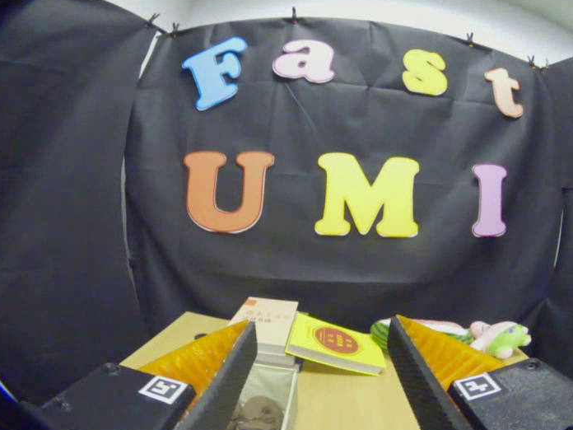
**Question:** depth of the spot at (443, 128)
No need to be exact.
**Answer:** About 34 inches.

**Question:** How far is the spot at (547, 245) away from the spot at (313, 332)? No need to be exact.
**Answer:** About 42 inches.

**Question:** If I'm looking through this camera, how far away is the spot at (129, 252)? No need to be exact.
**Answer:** About 38 inches.

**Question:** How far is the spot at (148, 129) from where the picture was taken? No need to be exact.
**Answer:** About 38 inches.

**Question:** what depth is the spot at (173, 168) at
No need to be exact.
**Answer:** About 38 inches.

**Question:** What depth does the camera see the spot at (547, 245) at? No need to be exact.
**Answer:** About 29 inches.

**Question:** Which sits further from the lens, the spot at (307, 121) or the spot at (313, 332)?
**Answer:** The spot at (307, 121).

